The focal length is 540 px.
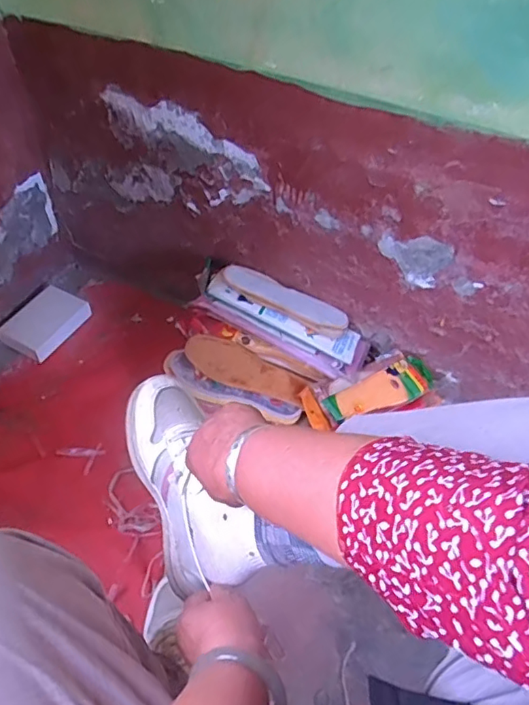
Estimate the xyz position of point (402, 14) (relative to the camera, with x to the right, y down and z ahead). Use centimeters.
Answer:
(16.3, -39.9, 64.1)

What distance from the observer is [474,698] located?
0.34m

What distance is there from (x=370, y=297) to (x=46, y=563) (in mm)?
697

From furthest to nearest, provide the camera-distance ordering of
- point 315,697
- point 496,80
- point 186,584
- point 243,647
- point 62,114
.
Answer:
point 62,114 → point 315,697 → point 496,80 → point 186,584 → point 243,647

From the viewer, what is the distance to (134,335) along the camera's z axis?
1099mm

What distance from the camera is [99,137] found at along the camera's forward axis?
3.108 feet

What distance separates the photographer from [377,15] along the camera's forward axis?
0.65 meters

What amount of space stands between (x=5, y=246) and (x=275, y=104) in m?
0.58

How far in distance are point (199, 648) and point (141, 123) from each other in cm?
78.1

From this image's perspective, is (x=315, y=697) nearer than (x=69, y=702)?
No

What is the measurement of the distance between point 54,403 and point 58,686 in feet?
2.31

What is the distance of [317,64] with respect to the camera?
71.5 cm

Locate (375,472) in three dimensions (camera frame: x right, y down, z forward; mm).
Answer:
(63, 68, 307)

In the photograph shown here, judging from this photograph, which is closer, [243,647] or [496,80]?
[243,647]

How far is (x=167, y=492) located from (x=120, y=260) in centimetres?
75.4

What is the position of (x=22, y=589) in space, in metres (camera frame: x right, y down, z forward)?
(-0.172, 0.168, 0.385)

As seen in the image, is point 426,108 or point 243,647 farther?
point 426,108

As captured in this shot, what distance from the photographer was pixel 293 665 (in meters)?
0.75

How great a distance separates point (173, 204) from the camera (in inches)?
39.04

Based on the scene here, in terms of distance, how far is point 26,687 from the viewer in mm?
344

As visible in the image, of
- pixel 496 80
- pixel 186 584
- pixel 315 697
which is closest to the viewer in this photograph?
pixel 186 584

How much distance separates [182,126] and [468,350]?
60.9 cm

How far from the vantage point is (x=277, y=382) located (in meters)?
0.96
